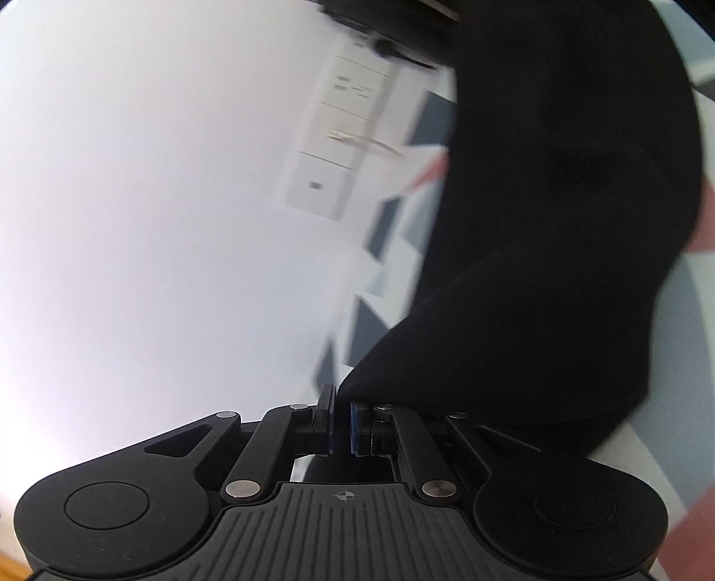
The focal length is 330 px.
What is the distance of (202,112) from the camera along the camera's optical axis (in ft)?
1.23

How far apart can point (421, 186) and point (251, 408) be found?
0.50 meters

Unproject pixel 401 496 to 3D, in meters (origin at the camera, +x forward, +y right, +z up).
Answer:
(0.055, 0.011, -0.034)

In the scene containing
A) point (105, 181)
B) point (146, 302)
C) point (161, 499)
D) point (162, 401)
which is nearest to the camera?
point (161, 499)

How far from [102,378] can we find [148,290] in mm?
217

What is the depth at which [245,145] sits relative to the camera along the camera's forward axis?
416 millimetres

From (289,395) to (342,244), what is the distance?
12.00 inches

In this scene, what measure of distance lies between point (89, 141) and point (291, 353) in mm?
496

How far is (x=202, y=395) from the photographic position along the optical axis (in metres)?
0.58

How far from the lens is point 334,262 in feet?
1.74

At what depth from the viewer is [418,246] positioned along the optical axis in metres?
0.39

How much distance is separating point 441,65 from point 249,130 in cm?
30.3

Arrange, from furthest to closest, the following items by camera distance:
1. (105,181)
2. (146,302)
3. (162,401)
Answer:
(162,401) → (146,302) → (105,181)

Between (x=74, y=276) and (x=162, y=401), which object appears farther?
(x=162, y=401)

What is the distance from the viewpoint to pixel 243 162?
42.5 centimetres

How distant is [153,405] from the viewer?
55.5 centimetres

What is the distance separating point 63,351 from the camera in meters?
0.45

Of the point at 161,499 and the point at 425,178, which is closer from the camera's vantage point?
the point at 161,499

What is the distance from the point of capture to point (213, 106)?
0.38 m

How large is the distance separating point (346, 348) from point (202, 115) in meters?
0.41

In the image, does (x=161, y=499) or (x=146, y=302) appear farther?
(x=146, y=302)

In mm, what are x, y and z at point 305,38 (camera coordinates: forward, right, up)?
(359, -54, 397)

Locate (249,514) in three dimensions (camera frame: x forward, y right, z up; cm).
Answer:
(4.9, -1.6, -3.5)
